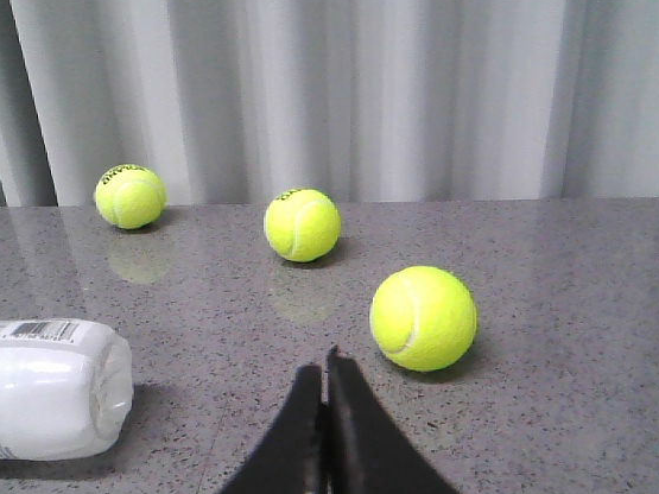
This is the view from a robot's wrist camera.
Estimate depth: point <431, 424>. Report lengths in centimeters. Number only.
33.8
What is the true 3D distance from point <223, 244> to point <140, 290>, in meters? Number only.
0.109
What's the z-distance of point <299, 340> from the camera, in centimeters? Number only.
42.1
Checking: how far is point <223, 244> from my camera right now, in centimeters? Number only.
58.4
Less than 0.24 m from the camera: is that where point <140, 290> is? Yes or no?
no
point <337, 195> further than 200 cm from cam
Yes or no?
no
